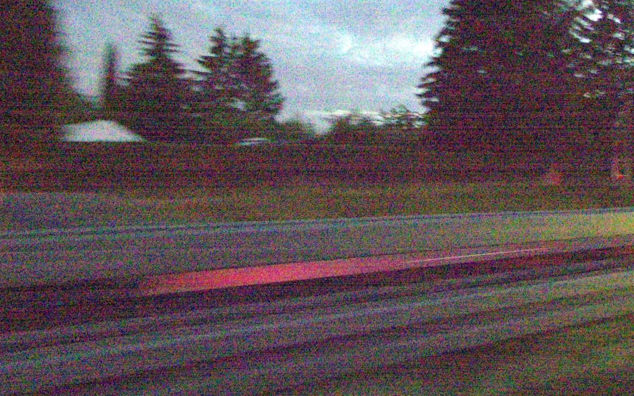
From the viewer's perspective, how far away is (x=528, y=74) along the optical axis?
29.6 meters

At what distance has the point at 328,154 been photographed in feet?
80.7

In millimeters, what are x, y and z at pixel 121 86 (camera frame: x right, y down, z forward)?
(-11576, -6399, 30117)

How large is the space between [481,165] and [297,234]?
29.0 meters

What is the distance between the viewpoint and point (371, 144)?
2923 centimetres

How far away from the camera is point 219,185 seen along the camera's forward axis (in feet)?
72.3

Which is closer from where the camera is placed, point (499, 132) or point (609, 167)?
point (499, 132)

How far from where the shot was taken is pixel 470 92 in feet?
99.6

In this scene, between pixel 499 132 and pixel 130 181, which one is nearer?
pixel 130 181

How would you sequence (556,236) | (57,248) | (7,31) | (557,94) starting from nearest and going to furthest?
(556,236)
(57,248)
(7,31)
(557,94)

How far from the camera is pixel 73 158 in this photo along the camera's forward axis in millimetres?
19198

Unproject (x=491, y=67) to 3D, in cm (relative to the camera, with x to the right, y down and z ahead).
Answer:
(1059, -762, 2946)

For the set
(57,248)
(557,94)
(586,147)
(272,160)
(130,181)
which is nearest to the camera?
(57,248)

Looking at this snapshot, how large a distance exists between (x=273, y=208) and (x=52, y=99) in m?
8.95

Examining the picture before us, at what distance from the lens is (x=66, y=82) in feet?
63.1

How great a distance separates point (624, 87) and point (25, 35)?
130 feet

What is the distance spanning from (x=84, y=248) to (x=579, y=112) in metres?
32.3

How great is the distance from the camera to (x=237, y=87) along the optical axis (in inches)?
2184

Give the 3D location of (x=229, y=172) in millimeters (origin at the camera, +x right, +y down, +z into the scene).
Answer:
(-3820, -1113, 22213)

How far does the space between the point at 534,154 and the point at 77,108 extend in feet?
103

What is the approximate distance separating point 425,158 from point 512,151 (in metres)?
7.49

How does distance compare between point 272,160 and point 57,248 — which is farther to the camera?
point 272,160

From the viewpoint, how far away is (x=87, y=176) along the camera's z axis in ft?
63.9
